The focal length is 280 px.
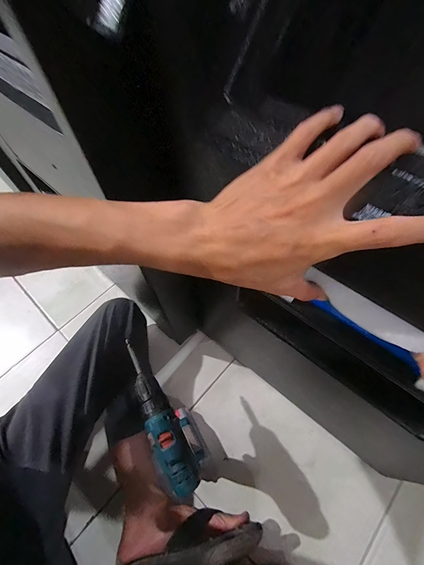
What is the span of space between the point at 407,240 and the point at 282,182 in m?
0.080

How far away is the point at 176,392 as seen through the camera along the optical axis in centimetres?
64.1

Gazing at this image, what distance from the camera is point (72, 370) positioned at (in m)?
0.507

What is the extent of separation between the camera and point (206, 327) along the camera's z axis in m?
0.688

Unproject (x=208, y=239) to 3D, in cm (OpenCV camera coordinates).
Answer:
(-0.3, -3.1, 19.9)

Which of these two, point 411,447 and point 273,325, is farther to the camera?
point 411,447

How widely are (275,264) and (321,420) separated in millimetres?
519

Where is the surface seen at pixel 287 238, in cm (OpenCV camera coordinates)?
(4.9, -2.8, 18.1)

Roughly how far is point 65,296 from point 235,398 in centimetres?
54.5

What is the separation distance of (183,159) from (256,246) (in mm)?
182

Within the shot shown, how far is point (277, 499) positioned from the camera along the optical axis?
0.525m

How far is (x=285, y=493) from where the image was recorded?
52.9 centimetres

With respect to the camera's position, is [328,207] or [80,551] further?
[80,551]

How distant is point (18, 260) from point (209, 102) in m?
0.235

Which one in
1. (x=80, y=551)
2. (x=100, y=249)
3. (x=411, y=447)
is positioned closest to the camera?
(x=100, y=249)

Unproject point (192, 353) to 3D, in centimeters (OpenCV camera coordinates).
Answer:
(-4.8, 17.6, 68.8)

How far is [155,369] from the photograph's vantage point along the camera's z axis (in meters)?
0.675

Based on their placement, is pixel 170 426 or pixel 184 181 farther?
pixel 170 426

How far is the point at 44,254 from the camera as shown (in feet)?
0.742

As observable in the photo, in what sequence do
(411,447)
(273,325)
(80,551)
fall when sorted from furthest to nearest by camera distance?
1. (80,551)
2. (411,447)
3. (273,325)

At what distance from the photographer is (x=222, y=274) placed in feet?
0.684

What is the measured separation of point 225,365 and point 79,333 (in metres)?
0.336

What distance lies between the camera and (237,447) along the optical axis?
58.6cm
